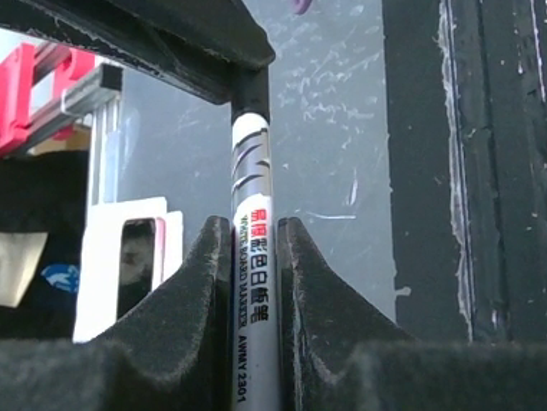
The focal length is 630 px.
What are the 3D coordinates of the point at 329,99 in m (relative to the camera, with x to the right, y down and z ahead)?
(0.039, -0.074, 0.434)

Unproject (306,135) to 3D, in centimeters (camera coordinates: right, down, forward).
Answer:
(2.4, -5.1, 45.2)

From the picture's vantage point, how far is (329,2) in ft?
1.453

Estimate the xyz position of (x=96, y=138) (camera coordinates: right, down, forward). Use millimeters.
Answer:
(-216, -82, 756)

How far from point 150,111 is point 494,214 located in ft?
1.373

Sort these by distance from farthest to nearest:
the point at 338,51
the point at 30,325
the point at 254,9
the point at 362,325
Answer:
1. the point at 30,325
2. the point at 254,9
3. the point at 338,51
4. the point at 362,325

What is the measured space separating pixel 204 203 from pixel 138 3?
1.316 ft

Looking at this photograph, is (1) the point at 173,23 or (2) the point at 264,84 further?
(2) the point at 264,84

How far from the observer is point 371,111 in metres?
0.403

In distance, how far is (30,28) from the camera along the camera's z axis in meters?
0.158

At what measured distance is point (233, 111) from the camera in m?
0.175

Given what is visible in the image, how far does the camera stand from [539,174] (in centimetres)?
31.4

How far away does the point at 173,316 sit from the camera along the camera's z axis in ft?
0.282

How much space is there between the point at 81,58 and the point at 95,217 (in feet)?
0.733

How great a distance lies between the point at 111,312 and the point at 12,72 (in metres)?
0.468

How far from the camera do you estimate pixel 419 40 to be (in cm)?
37.7

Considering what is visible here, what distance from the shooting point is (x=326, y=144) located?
434 mm

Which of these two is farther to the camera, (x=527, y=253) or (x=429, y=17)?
(x=429, y=17)

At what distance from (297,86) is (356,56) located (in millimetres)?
60

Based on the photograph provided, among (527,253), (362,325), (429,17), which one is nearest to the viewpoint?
(362,325)

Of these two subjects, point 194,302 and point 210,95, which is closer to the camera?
point 194,302

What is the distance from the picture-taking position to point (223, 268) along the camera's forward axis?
0.110 m

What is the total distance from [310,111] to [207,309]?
1.220 feet
